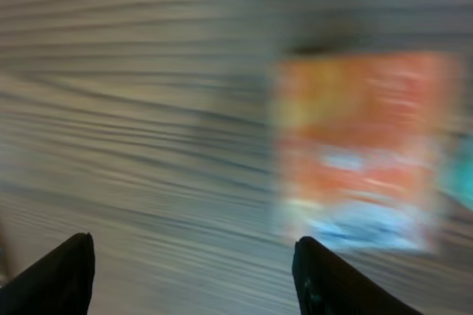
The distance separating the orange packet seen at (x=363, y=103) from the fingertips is 7.3 centimeters.
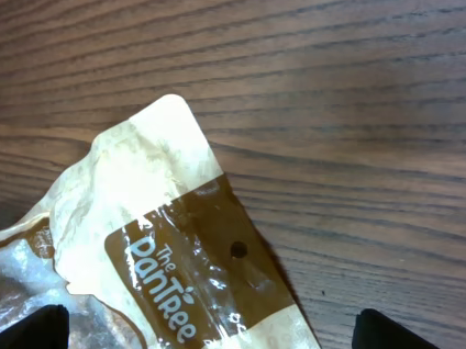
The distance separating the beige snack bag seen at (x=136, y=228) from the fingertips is 7.9 centimeters.
